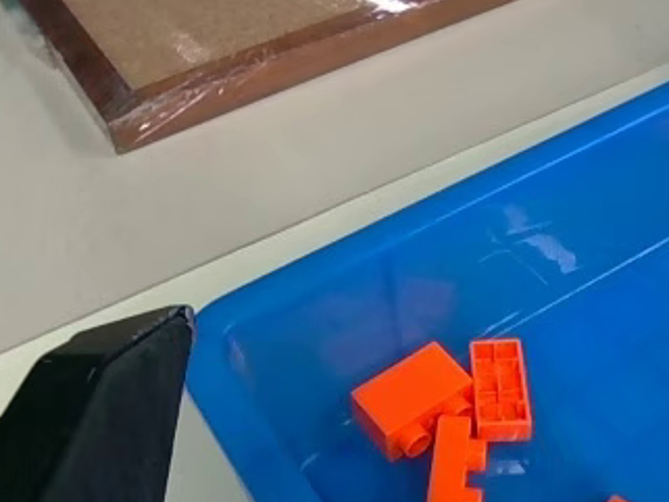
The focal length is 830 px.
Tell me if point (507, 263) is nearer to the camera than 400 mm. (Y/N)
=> Y
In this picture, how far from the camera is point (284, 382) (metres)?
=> 0.210
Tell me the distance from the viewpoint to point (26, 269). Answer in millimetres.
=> 298
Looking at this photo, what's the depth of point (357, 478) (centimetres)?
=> 21.9
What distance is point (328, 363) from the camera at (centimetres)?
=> 21.5
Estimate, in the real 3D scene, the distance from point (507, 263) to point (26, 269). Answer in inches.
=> 6.7
